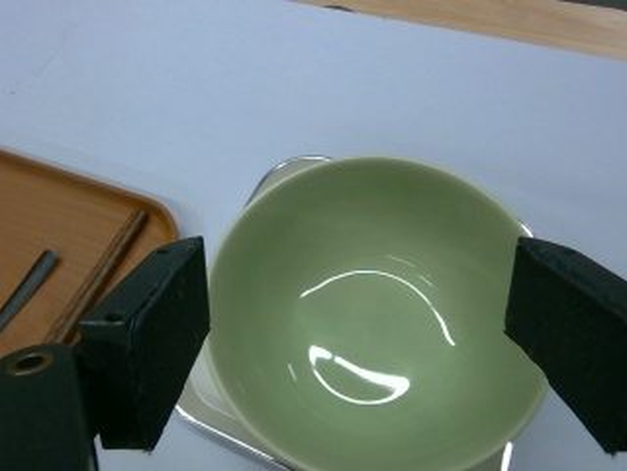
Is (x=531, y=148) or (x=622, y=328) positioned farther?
(x=531, y=148)

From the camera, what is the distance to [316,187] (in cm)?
18.0

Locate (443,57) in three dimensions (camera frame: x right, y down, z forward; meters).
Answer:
(0.094, -0.128, 0.303)

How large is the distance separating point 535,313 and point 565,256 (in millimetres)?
13

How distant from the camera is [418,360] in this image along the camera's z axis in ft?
0.622

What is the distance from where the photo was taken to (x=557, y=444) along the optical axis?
0.177 metres

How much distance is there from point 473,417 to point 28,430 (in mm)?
137

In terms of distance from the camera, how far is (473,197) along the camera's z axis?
0.166 m

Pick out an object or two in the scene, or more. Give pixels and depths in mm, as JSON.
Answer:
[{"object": "bowl", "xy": [365, 322], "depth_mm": 199}, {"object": "spoon handle", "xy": [0, 316], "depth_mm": 223}]

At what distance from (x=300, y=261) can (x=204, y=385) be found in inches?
2.89

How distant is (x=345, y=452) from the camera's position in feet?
0.483

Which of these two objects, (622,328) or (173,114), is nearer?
(622,328)

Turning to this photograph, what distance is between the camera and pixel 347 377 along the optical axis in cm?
18.8

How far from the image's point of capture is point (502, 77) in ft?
0.946

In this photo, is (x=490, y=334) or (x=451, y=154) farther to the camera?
(x=451, y=154)

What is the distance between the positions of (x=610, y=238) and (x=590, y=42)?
0.645 ft

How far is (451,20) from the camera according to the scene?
352 mm

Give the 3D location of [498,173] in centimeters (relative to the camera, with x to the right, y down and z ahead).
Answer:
(10.9, -3.6, 24.8)
